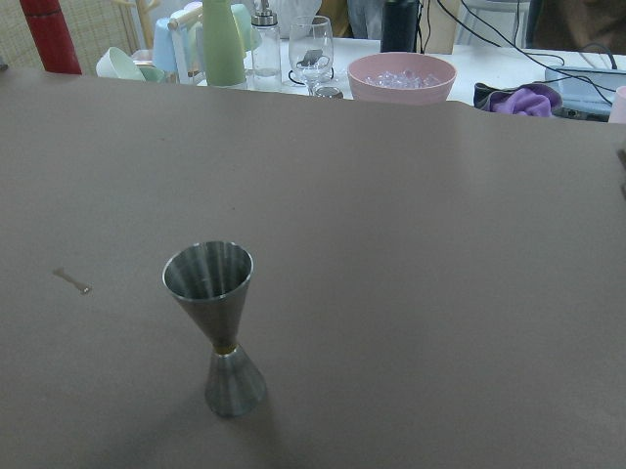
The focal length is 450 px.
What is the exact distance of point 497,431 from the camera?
28.9 cm

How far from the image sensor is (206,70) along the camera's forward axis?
80.2 centimetres

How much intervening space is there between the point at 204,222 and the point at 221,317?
0.24 metres

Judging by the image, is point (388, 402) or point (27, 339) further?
point (27, 339)

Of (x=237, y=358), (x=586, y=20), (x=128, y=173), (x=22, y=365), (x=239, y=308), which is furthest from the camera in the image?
(x=586, y=20)

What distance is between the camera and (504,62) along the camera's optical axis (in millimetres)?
1125

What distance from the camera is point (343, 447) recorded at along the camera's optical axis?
0.28 metres

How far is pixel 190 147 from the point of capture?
0.59m

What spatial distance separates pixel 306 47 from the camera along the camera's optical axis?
29.31 inches

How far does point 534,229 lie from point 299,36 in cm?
49.4

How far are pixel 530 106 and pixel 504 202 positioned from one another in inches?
13.49

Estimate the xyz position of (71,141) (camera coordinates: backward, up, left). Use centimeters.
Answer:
(-61.2, 13.0, 32.6)

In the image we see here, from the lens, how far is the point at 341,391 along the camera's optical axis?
12.32 inches

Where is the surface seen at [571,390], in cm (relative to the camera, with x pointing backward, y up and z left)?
(-31.0, -10.5, -17.7)

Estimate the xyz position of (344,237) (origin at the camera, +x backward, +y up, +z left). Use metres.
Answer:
(-0.444, -0.001, -0.030)

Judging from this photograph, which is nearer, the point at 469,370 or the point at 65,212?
the point at 469,370

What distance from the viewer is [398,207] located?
0.48m

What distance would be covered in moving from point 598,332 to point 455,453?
16.1 centimetres

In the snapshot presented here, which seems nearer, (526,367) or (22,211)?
(526,367)

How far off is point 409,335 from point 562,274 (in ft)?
0.52

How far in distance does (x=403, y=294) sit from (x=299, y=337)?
0.10 m

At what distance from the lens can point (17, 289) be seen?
0.40 meters

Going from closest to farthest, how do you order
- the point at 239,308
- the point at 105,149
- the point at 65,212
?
1. the point at 239,308
2. the point at 65,212
3. the point at 105,149
